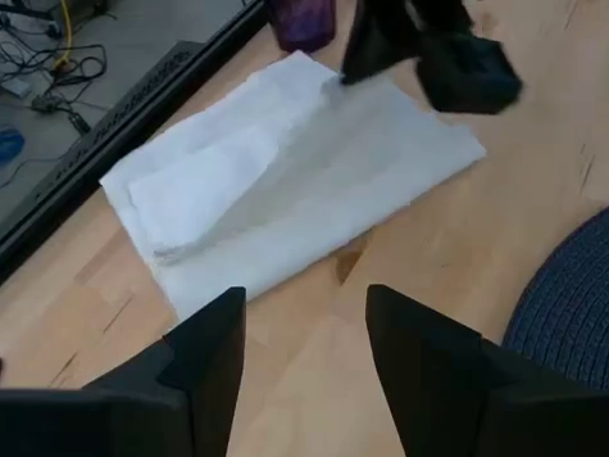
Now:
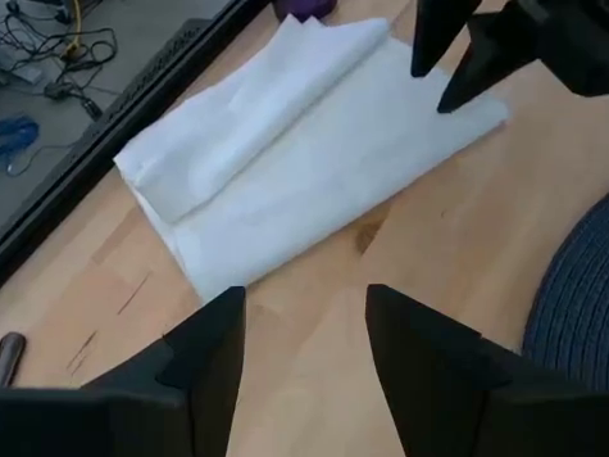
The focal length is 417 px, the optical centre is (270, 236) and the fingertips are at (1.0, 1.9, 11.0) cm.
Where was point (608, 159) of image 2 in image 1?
[575, 197]
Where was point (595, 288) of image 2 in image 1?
[563, 320]
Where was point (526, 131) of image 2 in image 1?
[501, 168]
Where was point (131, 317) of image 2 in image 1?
[113, 339]
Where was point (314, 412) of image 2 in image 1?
[296, 437]
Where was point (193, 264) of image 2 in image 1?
[176, 288]
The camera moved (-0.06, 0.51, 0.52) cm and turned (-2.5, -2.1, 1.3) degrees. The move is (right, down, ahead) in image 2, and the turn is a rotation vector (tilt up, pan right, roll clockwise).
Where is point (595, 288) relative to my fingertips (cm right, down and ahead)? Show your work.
Same point in image 1: (563, 320)
Lens distortion: small
Without the rotation = (563, 320) rotated by (2.5, 2.1, -1.3) degrees = (586, 296)
Parallax in x = 586 - 595 = -9 px, too small to triangulate
Depth ~ 20.6 cm
Right of the camera ~ 16.3 cm
Down from the camera ~ 2.6 cm
From the fingertips = (right, down, depth) - fingertips = (16.3, 2.6, 20.6) - (1.0, 1.9, 11.0) = (15.3, 0.7, 9.6) cm
Is that point where the fingertips would close? no
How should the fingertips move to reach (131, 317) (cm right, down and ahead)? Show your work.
Same point in image 1: (113, 339)
Lens distortion: small
Without the rotation = (113, 339) rotated by (2.5, 2.1, -1.3) degrees = (134, 322)
Parallax in y = 322 - 317 = 5 px, too small to triangulate
Depth ~ 27.5 cm
Right of the camera = (x - centre x) * depth / focal length = (131 - 270) * 27.5 / 417 = -9.2 cm
Down from the camera = (y - centre y) * depth / focal length = (317 - 236) * 27.5 / 417 = 5.3 cm
From the fingertips = (right, down, depth) - fingertips = (-9.2, 5.3, 27.5) - (1.0, 1.9, 11.0) = (-10.2, 3.4, 16.5) cm
Is that point where the fingertips would close? no
